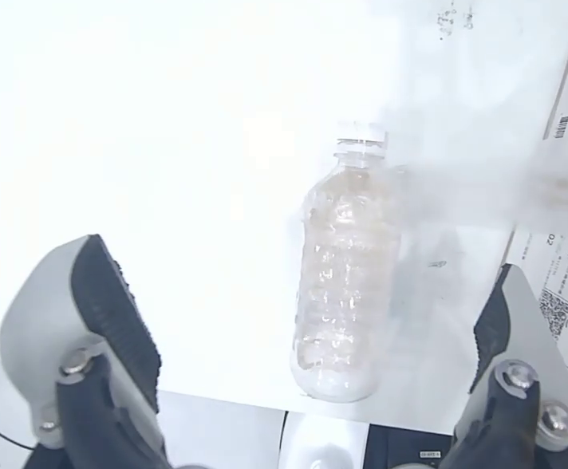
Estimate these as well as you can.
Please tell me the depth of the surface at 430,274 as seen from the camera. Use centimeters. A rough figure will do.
28cm, roughly.
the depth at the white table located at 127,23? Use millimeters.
That's 270mm.
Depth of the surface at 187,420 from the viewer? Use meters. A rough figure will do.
About 1.06m.
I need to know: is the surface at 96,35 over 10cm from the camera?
Yes
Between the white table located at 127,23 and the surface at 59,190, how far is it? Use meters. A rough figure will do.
I get 0.13m.
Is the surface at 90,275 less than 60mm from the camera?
No
